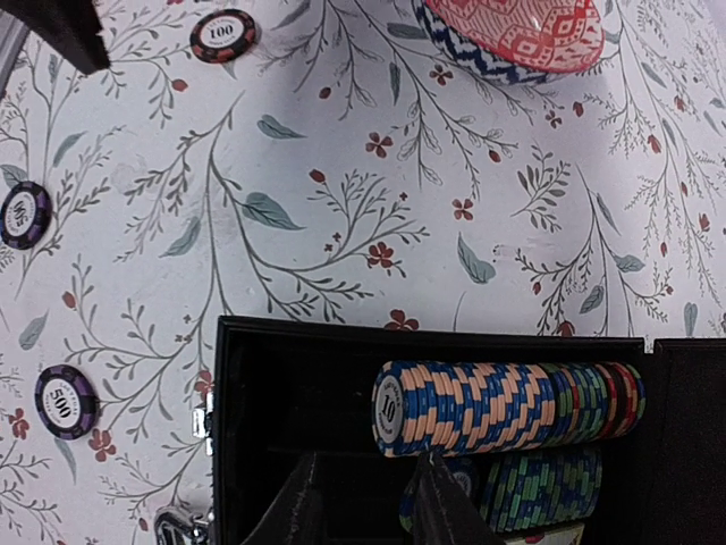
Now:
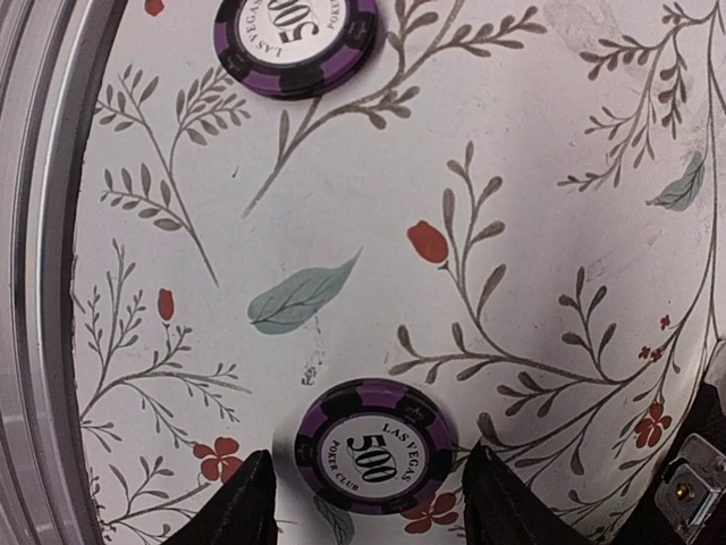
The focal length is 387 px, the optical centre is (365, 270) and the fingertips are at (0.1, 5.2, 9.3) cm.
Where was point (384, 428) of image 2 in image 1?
[60, 385]
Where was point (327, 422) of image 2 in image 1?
[42, 384]
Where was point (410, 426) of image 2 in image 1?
[68, 382]
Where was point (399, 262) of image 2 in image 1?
[60, 311]
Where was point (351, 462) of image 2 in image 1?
[54, 406]
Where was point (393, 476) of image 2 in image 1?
[70, 413]
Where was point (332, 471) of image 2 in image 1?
[49, 413]
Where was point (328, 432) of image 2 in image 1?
[43, 389]
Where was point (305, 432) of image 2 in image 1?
[36, 391]
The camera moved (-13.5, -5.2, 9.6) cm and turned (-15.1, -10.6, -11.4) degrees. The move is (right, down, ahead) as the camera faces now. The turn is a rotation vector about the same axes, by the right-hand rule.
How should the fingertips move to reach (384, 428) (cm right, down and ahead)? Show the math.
Match in image 1: (60, 385)
Lens distortion: too large to triangulate
Estimated depth ~ 8.8 cm
Right of the camera ~ 0.5 cm
Down from the camera ~ 3.8 cm
From the fingertips = (right, down, depth) - fingertips = (0.5, 3.8, 8.8) - (0.1, 5.2, 9.3) = (0.4, -1.4, -0.5) cm
Would closing now pinch that exact spot? maybe
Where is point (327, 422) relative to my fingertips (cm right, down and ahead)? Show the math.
Match in image 1: (42, 384)
Lens distortion: too large to triangulate
Estimated depth ~ 8.8 cm
Right of the camera ~ -0.9 cm
Down from the camera ~ 3.7 cm
From the fingertips = (right, down, depth) - fingertips = (-0.9, 3.7, 8.8) - (0.1, 5.2, 9.3) = (-1.0, -1.5, -0.5) cm
Would closing now pinch that exact spot? maybe
